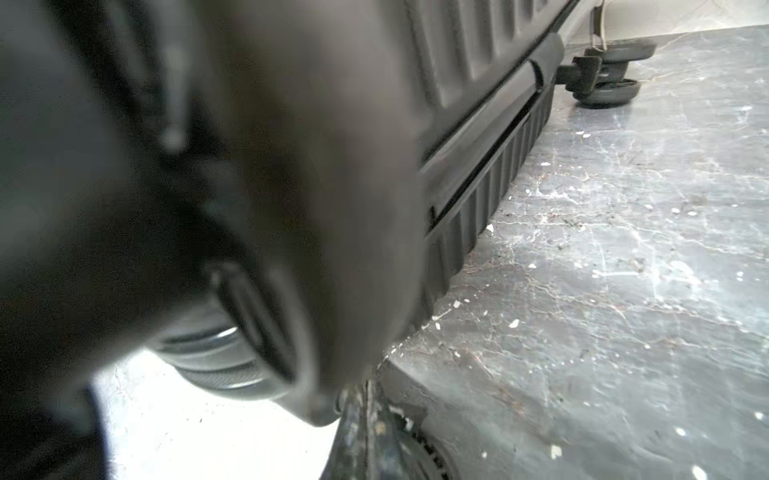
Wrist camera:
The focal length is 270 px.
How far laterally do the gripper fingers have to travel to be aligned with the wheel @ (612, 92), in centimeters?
22.9 right
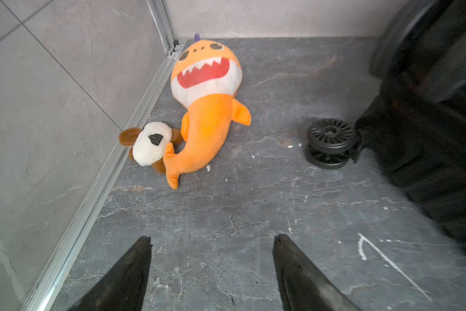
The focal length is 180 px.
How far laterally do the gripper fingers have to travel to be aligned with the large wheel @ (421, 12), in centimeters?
17.2 right
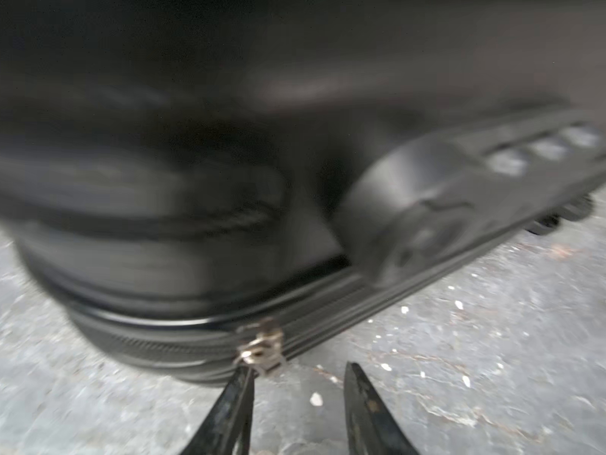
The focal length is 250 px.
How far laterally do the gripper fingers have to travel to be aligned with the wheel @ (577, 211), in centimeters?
31.0 right
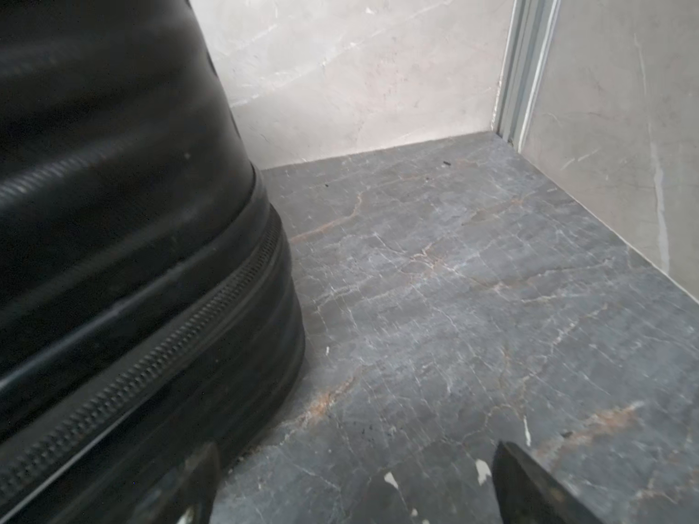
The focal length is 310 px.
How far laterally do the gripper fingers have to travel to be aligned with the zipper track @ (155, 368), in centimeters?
7.1 left
